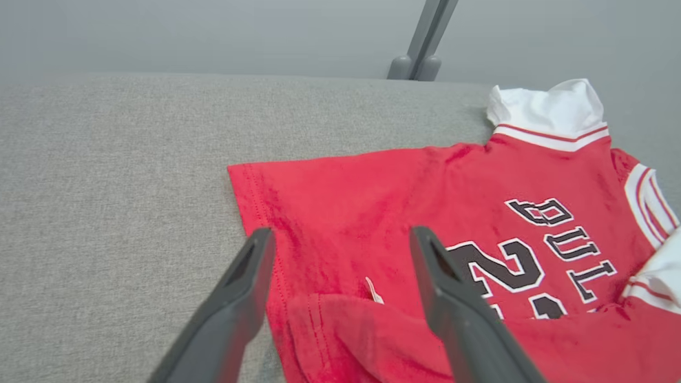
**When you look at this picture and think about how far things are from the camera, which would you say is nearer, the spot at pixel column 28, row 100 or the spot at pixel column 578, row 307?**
spot at pixel column 578, row 307

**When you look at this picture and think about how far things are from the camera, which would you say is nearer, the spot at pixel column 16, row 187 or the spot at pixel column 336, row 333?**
spot at pixel column 336, row 333

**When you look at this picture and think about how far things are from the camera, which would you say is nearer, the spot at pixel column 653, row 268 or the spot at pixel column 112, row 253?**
spot at pixel column 112, row 253

